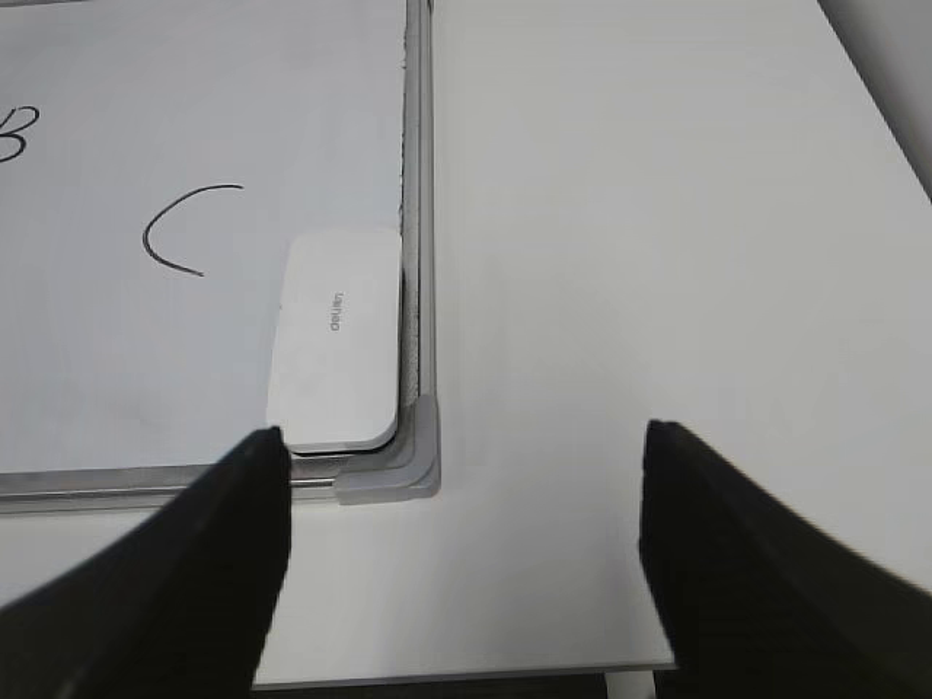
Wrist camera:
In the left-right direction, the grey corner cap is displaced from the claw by 1.0 in left.
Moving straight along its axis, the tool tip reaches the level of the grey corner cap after 6.6 in.
